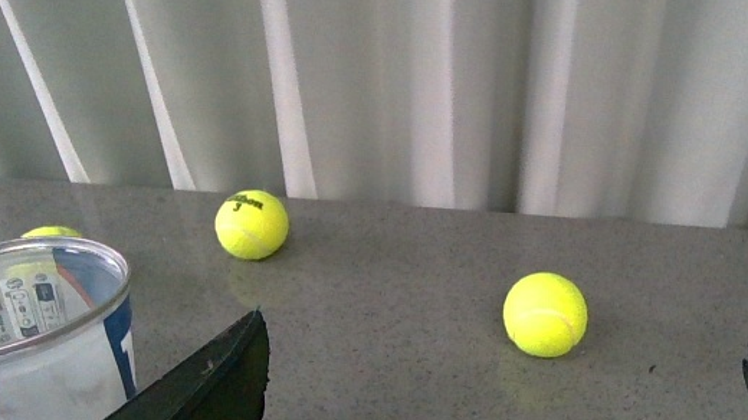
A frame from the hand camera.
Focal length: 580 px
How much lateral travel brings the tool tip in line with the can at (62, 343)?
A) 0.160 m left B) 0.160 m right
A

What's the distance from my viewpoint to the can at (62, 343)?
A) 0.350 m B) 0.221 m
B

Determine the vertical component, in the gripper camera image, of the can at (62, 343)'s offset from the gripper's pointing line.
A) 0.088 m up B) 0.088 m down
B

